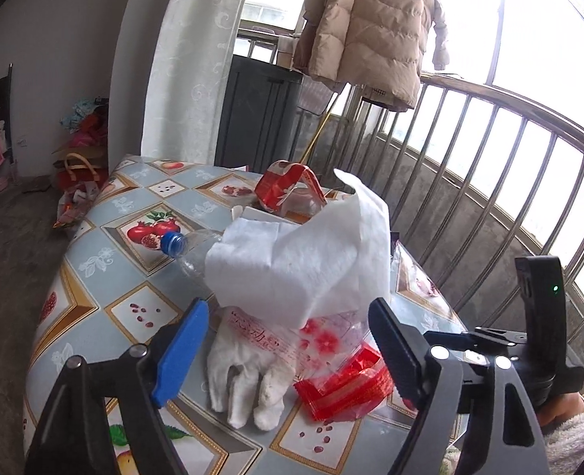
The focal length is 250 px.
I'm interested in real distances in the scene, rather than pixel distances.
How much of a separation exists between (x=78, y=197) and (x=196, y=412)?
1.244 meters

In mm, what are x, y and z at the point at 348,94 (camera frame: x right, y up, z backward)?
(431, 1066, -1584)

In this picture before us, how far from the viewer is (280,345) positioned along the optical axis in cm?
20.9

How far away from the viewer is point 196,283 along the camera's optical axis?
0.277 m

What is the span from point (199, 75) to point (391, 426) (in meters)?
1.052

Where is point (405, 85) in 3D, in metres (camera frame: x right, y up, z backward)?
(0.445, 0.590, -0.746)

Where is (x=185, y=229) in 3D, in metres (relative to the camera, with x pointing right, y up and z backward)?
(-0.164, 0.013, -0.354)

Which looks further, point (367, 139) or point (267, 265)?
point (367, 139)

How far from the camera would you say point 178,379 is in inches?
2.91

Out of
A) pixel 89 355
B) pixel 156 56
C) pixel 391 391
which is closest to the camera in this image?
pixel 89 355

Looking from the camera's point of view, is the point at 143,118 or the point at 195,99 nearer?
the point at 143,118

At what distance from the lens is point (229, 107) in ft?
3.052

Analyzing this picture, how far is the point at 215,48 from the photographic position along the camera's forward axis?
68.1 centimetres

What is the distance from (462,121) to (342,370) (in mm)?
1120

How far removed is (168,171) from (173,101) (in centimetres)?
43.9

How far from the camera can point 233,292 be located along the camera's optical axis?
188 millimetres

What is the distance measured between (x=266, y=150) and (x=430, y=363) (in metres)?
1.158

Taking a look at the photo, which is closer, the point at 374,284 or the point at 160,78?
the point at 374,284

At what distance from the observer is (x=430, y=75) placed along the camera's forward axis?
0.890m

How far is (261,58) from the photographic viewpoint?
4.211ft

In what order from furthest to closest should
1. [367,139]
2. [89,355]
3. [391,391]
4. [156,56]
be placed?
[367,139] > [156,56] > [391,391] > [89,355]

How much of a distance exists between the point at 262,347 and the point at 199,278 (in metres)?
0.119

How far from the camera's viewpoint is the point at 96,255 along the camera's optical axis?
25.0 cm
